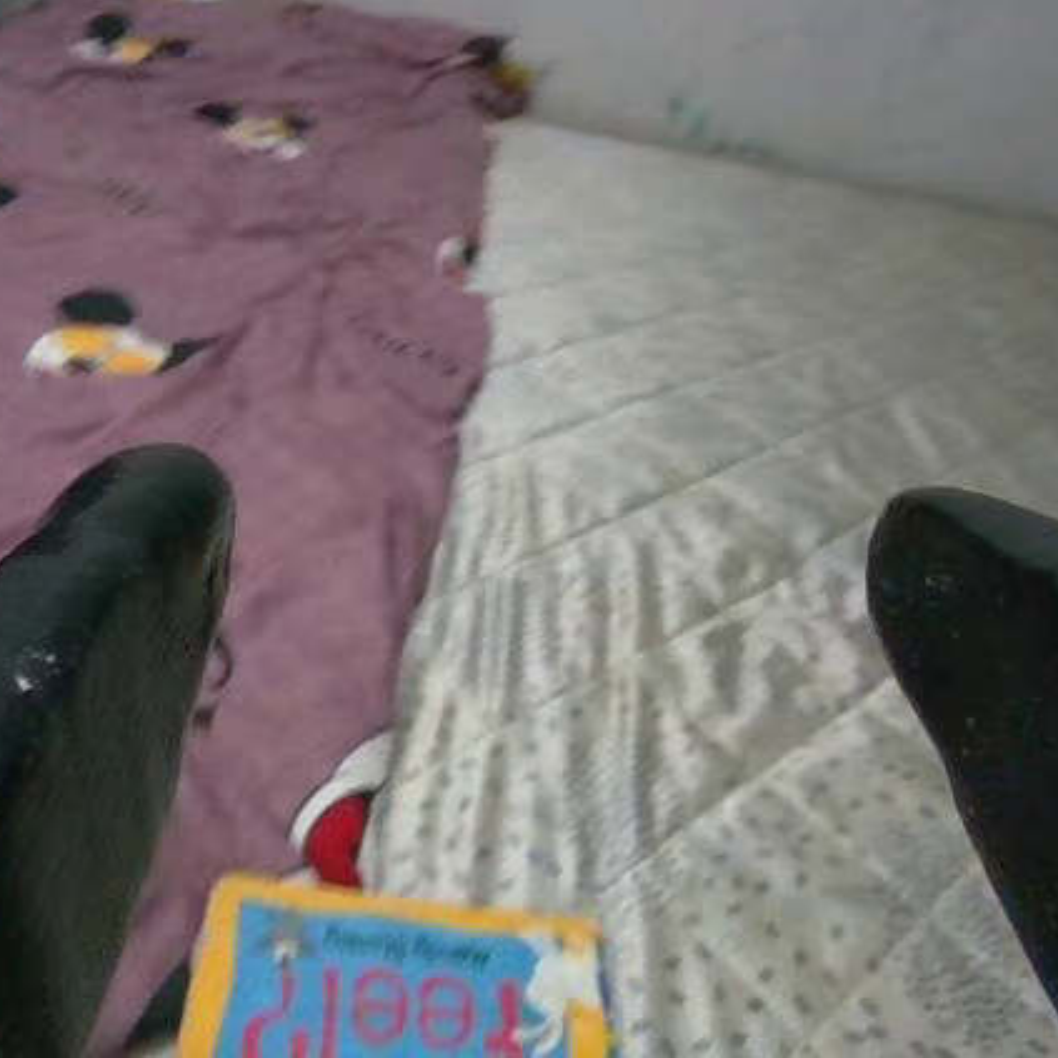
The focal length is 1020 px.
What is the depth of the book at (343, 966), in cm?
40.5
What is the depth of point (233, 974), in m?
0.378
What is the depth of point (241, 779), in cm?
44.1
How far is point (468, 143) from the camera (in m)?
1.185
